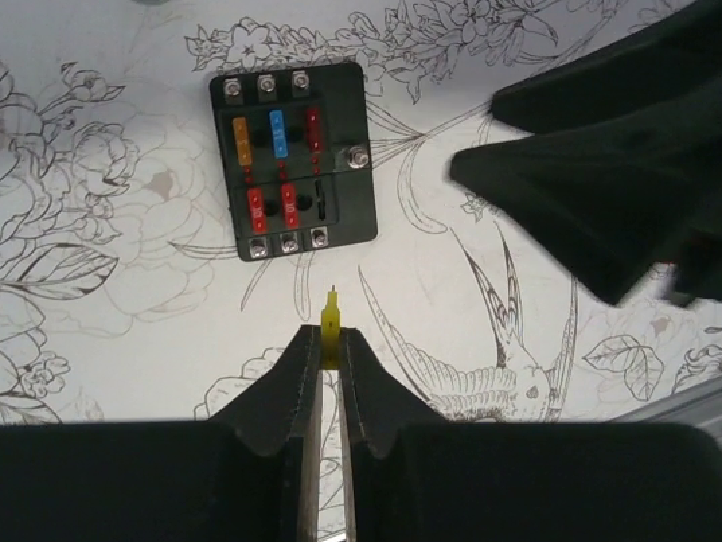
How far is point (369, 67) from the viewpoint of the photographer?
0.250 meters

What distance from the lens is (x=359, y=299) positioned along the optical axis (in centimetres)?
28.0

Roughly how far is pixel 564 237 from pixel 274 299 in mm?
141

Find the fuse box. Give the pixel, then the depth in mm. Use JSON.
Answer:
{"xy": [295, 160], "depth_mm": 233}

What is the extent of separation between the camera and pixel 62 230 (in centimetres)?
23.2

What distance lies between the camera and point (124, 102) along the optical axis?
0.225m

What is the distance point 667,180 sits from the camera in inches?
6.19

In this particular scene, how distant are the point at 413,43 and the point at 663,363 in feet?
0.857

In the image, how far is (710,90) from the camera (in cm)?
13.2

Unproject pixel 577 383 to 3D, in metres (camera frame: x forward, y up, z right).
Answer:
(0.336, -0.071, 0.136)

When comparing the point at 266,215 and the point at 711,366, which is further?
the point at 711,366

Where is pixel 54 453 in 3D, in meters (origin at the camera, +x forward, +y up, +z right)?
(0.032, -0.011, -0.019)

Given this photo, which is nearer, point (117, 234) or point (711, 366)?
point (117, 234)

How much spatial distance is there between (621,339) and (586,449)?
0.338 m

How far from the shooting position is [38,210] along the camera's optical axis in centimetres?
22.7

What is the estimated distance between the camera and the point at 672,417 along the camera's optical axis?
1.203 ft

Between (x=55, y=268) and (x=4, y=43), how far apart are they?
96 mm

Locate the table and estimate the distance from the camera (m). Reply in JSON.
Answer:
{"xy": [81, 339], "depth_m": 0.247}

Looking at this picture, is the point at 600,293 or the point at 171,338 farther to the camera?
the point at 171,338
